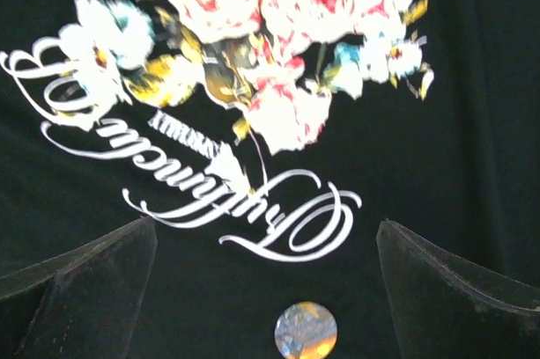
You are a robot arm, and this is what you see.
So how far away from us is the garment at (473, 163) in this picture (mm)?
=> 256 mm.
Should you shift left or right to be lined up with the garment at (473, 163)?
=> Right.
